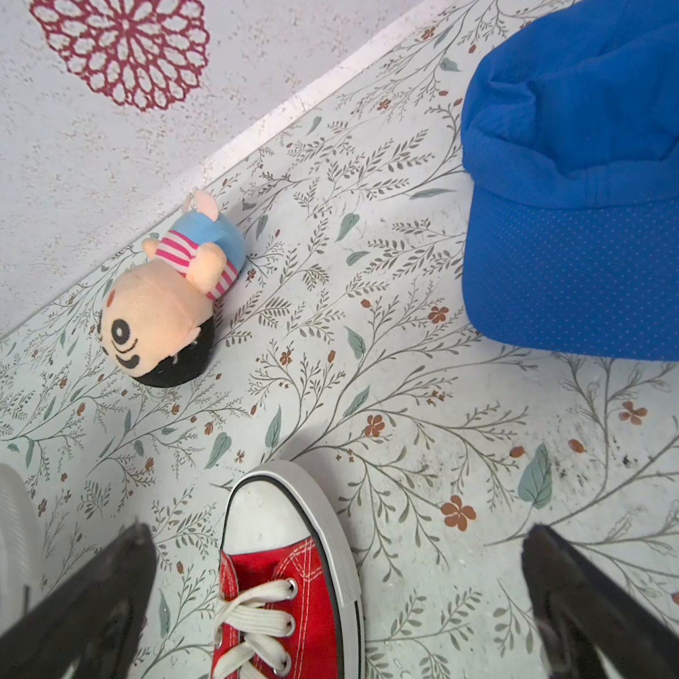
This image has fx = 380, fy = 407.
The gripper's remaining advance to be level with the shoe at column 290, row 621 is 6.2cm.
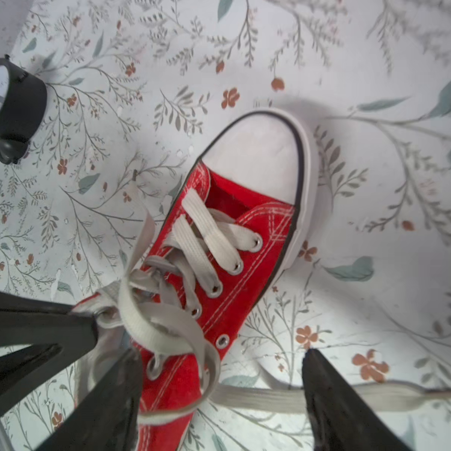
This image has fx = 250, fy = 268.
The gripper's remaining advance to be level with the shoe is 5.6cm.
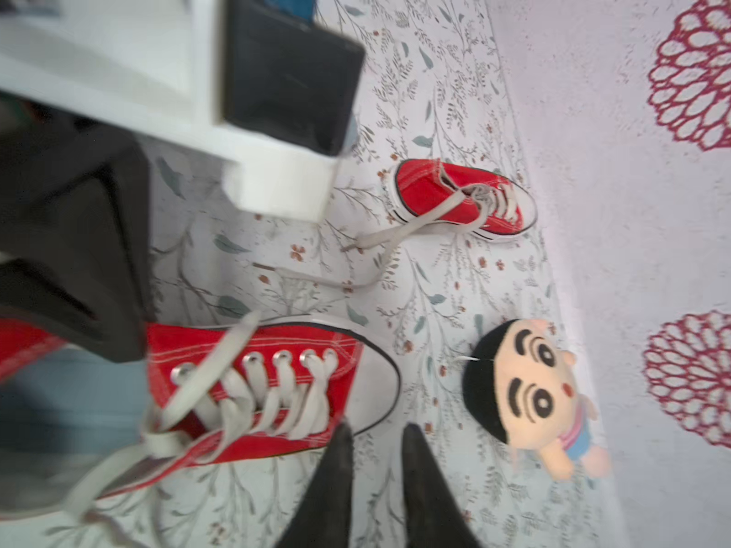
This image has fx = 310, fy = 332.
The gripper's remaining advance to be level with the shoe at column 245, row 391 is 4.6cm.
